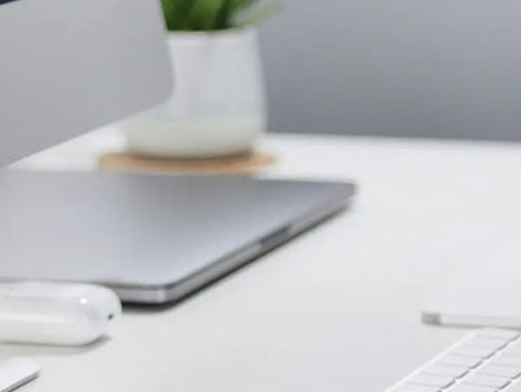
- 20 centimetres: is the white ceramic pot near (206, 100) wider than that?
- no
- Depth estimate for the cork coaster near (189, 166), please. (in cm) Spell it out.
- one hundred forty-nine centimetres
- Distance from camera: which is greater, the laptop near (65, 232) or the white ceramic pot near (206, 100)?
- the white ceramic pot
